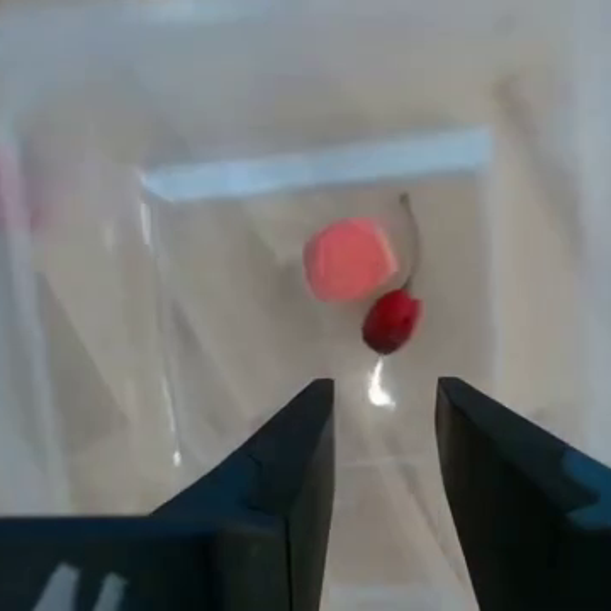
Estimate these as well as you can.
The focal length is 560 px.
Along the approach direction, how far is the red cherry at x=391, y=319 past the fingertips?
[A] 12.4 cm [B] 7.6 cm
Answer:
B
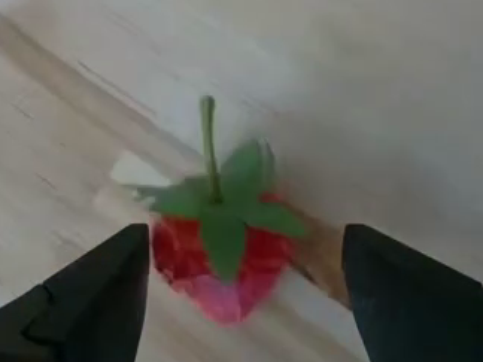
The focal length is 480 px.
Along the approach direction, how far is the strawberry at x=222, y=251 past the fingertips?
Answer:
0.5 cm.
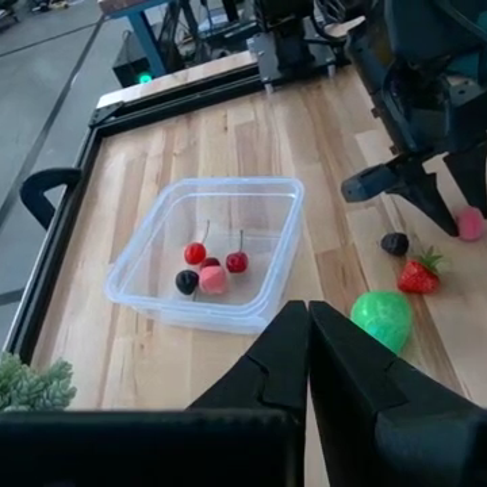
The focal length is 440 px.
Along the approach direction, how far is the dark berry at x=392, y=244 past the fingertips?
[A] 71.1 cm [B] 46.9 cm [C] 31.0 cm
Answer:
C
